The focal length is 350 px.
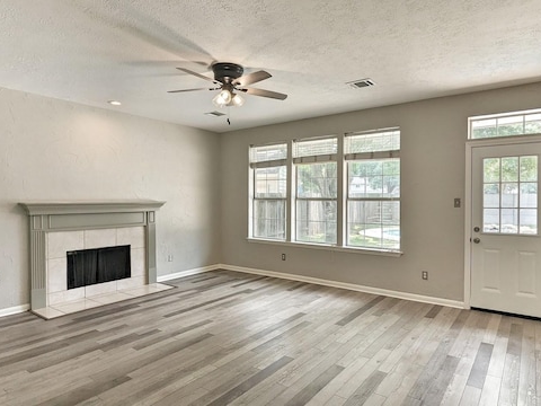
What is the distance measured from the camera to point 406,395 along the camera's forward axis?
248 cm

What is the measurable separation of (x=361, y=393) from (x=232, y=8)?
9.60 ft

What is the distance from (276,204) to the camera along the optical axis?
637 centimetres

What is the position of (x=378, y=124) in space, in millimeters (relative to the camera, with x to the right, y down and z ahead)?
(1565, -1134, 5005)

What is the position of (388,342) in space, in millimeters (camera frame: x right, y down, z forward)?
(1150, 1354, 3355)

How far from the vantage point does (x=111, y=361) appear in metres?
3.12

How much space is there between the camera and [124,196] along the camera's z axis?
5613mm

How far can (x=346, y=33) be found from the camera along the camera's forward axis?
2826mm

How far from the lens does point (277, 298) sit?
4886mm

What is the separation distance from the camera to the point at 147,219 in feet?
19.0

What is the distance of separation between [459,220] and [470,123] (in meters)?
1.23

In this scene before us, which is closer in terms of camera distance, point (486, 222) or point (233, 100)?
point (233, 100)

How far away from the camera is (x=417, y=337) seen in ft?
11.3

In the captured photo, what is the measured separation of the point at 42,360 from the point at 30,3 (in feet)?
9.29

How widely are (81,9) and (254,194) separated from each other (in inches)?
173

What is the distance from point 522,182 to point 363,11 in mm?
2853

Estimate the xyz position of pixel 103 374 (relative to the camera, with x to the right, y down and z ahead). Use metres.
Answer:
(-1.32, 1.37, 2.89)

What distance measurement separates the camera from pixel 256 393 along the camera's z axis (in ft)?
8.44

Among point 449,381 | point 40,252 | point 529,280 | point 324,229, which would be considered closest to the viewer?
point 449,381

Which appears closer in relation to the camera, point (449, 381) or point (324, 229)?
point (449, 381)

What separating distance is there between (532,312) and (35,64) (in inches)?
233

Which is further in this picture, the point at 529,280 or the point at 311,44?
the point at 529,280

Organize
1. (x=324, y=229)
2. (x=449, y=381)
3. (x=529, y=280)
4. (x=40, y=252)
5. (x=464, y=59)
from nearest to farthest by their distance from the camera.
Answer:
(x=449, y=381) < (x=464, y=59) < (x=529, y=280) < (x=40, y=252) < (x=324, y=229)
